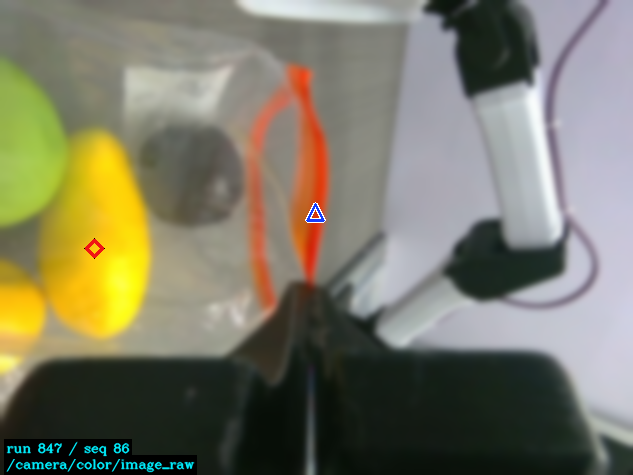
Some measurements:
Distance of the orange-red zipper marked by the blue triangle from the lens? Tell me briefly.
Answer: 17.6 centimetres, roughly.
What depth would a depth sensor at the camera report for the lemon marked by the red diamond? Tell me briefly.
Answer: Roughly 23.7 centimetres.
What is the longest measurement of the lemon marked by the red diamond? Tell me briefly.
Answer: My estimate is 13.8 centimetres.
